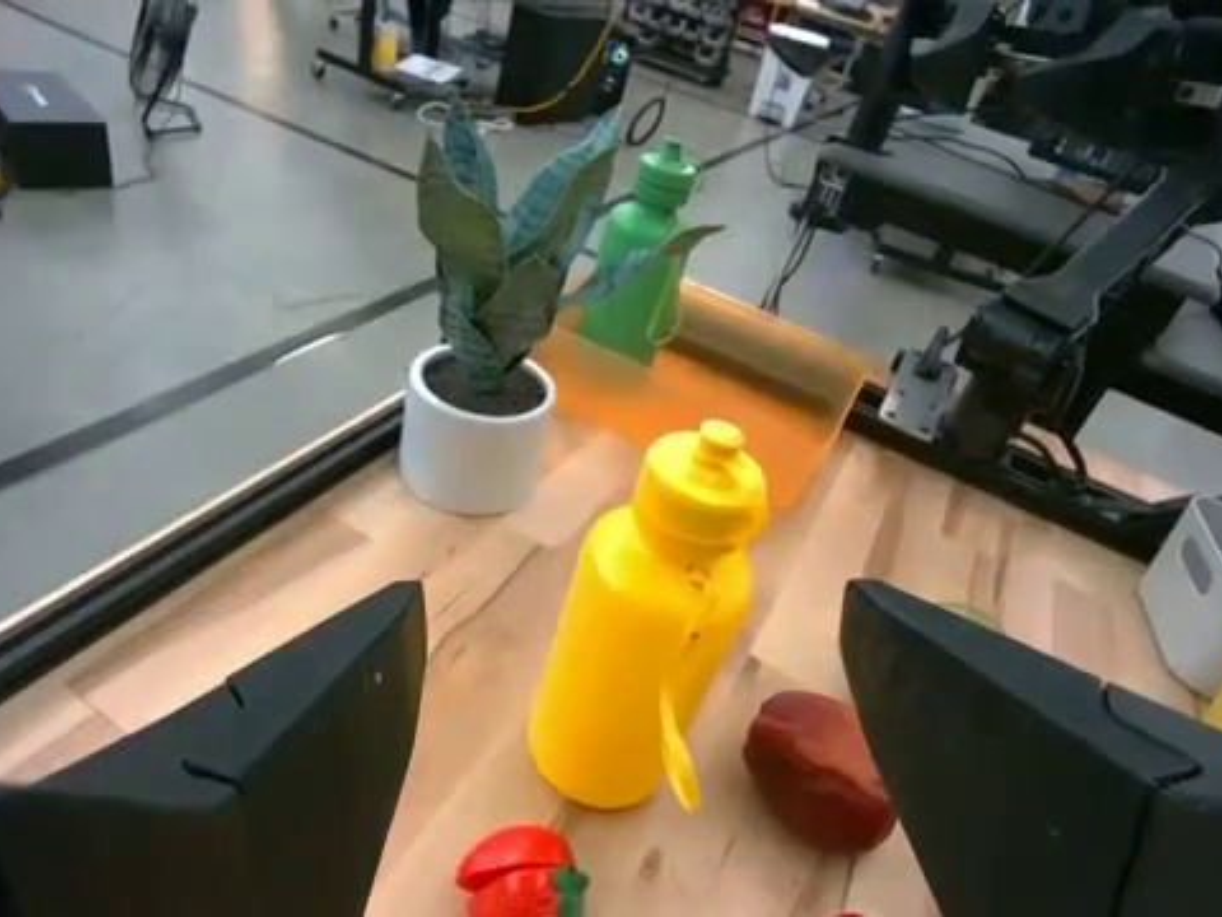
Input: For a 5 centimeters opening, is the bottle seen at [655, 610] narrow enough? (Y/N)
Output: N
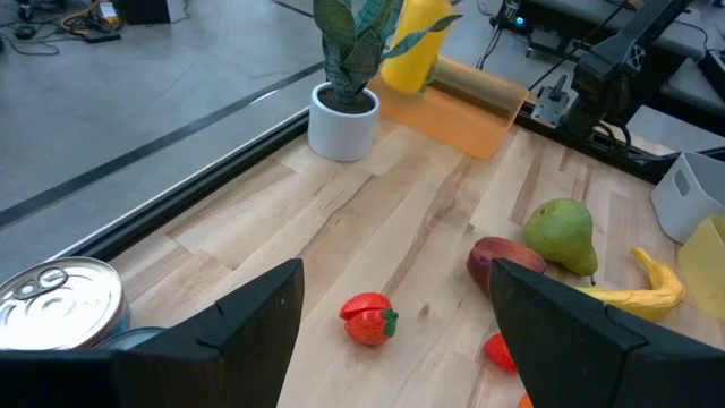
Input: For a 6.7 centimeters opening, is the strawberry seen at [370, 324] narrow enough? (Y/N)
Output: Y
